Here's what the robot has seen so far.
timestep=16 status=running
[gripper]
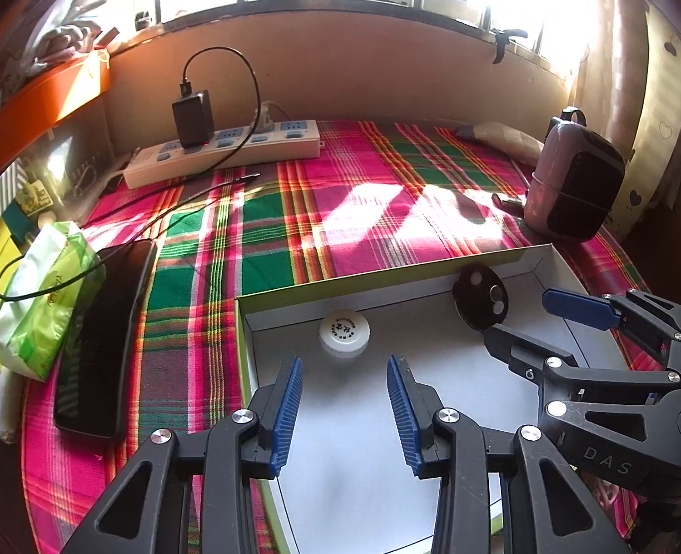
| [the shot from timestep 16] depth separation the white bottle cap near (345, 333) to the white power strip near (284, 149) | 14.7 cm |
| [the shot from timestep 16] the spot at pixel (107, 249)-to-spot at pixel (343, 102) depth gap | 21.6 cm |
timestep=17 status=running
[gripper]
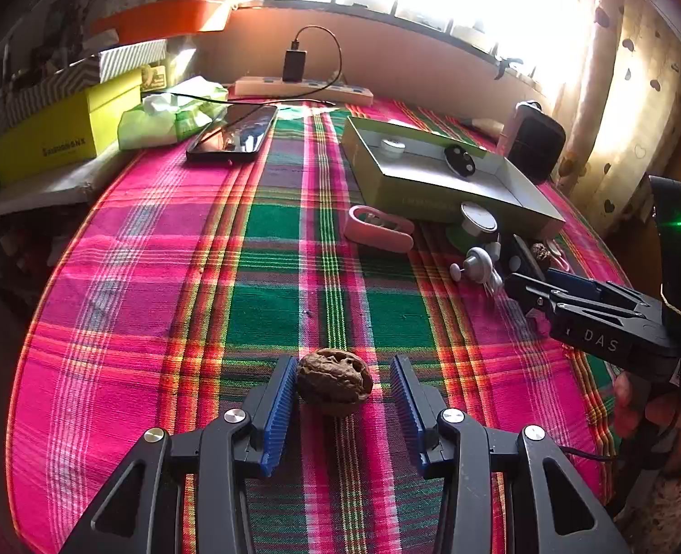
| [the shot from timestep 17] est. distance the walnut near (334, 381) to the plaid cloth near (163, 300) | 10.6 cm |
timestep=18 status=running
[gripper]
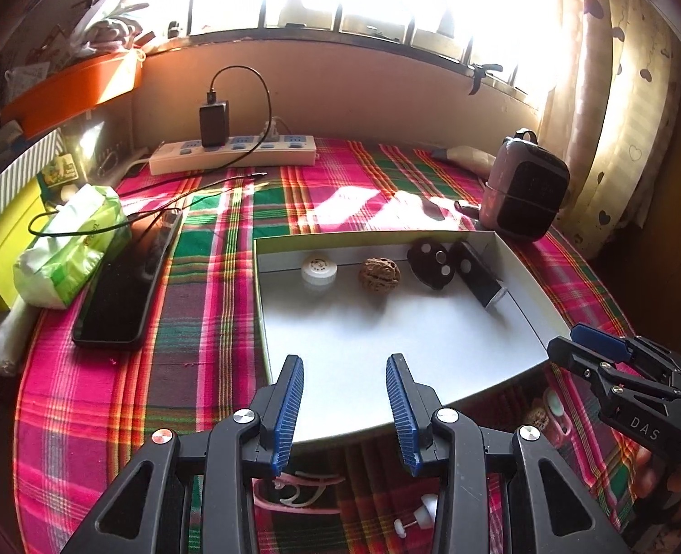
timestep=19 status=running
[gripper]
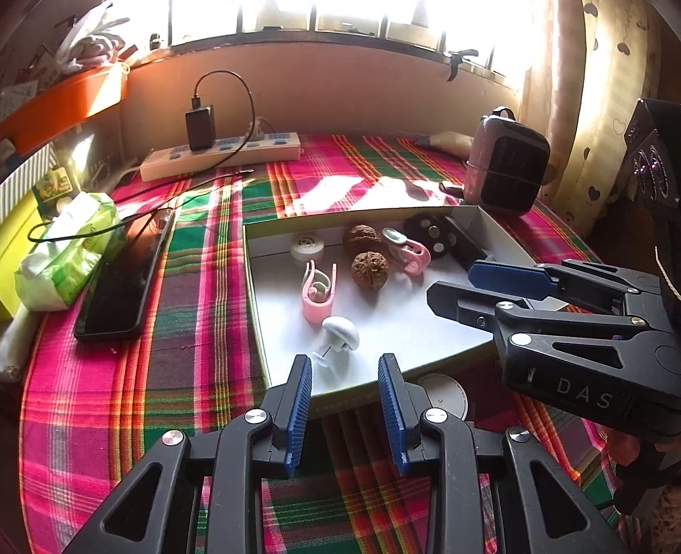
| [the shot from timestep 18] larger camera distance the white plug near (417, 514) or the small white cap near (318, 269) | the small white cap |
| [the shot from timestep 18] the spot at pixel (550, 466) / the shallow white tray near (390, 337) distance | 15.3 cm |
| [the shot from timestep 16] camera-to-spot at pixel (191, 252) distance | 20.5 cm |
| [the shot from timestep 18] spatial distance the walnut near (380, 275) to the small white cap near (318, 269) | 4.6 cm |
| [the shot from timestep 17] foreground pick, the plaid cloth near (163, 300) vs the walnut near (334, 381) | the walnut |
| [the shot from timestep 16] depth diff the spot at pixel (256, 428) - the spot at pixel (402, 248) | -14.3 cm |
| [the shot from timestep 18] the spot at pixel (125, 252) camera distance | 20.6 cm |
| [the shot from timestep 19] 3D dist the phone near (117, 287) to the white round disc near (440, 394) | 25.5 cm |
